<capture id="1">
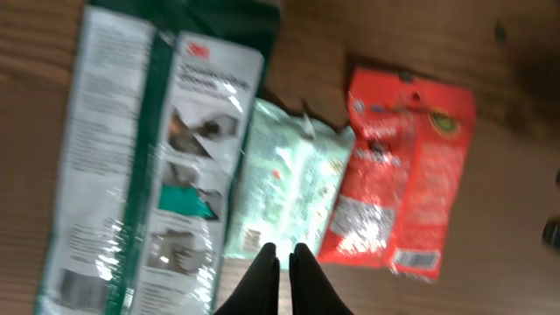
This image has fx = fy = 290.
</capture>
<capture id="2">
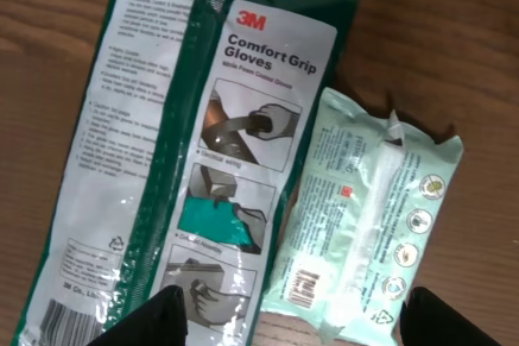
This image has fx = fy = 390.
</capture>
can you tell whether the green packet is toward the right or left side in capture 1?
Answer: left
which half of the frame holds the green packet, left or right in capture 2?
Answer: right
